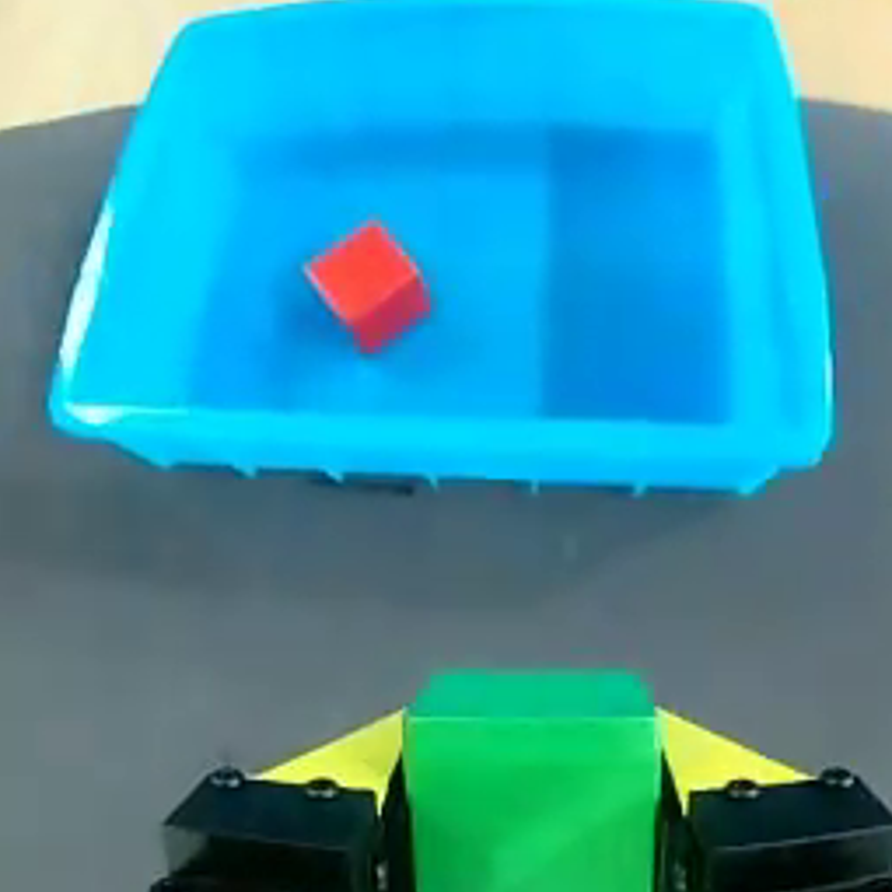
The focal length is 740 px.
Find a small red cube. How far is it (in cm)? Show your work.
Pixel: (362, 278)
Opposite edges: (335, 313), (411, 256)
Size in the image = √((411 − 335)² + (313 − 256)²) = 95 px
Real size ≈ 3.1 cm
Depth = focal length × real size / size in the image = 740 × 3.1 / 95 = 24.1 cm
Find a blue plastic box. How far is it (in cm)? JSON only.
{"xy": [442, 428], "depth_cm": 18.3}
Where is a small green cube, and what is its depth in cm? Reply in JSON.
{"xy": [533, 813], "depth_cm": 9.2}
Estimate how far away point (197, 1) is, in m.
1.302
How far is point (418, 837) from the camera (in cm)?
9.1
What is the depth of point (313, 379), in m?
0.261
